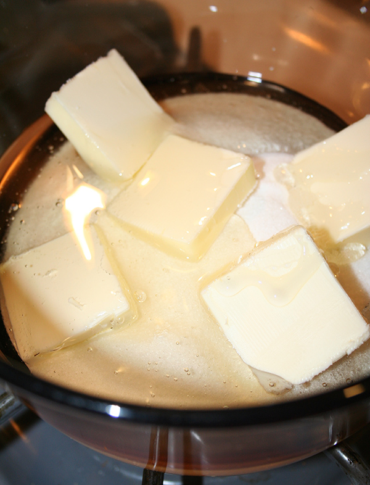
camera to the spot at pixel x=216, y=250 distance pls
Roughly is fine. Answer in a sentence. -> It's about 26 centimeters away.
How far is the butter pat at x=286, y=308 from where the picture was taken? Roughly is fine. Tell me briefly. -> Looks like 23 centimeters.
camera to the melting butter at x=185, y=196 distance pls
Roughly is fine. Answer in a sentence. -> It's about 26 centimeters away.
